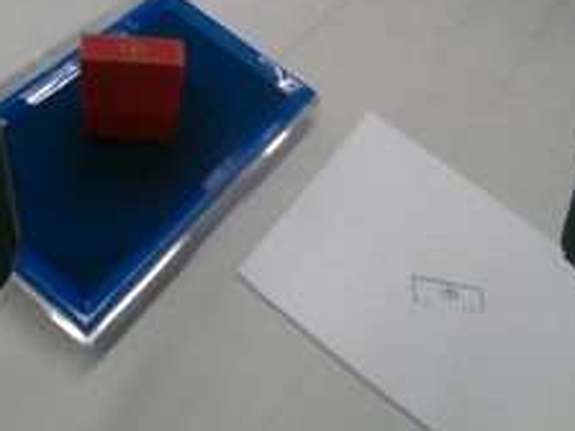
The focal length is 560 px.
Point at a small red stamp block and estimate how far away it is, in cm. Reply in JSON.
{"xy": [132, 67], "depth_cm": 17.5}
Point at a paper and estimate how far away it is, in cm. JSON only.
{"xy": [429, 288], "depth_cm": 21.7}
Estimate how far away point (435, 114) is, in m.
0.266
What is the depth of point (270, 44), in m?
0.265
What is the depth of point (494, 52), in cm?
29.7
